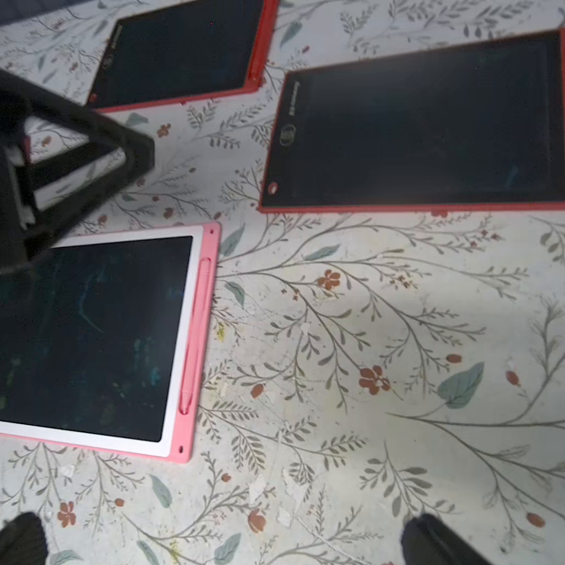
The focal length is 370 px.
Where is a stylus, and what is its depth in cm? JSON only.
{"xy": [195, 337], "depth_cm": 29.9}
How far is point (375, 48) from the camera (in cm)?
33.4
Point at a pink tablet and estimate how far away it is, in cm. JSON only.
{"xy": [71, 337], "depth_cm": 34.0}
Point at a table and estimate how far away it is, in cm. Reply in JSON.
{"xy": [460, 401], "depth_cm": 22.5}
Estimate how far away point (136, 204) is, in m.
0.372
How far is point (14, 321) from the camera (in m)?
0.370
